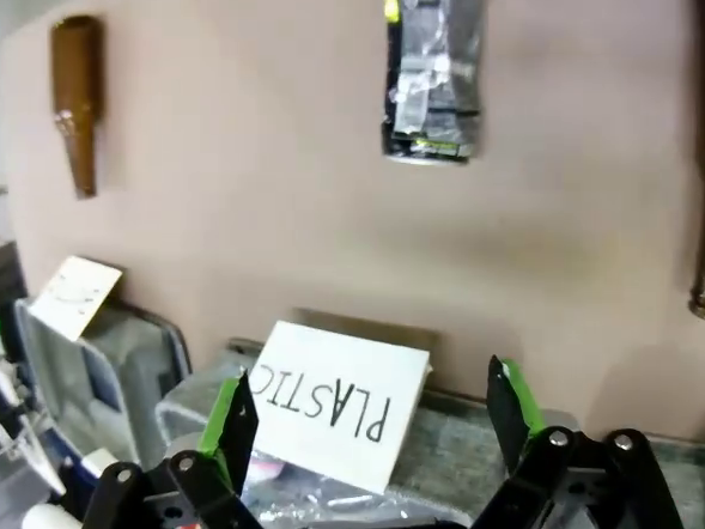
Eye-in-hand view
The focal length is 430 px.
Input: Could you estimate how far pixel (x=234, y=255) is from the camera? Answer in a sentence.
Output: That's 14.5 inches.
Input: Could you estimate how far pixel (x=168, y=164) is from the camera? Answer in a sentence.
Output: That's 14.6 inches.
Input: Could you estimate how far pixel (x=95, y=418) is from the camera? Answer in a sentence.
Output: That's 22.6 inches.
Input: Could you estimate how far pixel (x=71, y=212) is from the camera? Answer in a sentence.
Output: That's 18.7 inches.
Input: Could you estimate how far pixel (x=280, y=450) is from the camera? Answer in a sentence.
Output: That's 10.8 inches.
